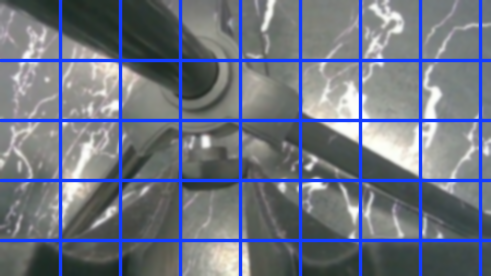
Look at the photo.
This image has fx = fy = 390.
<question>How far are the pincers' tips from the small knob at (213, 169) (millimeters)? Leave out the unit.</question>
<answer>15</answer>
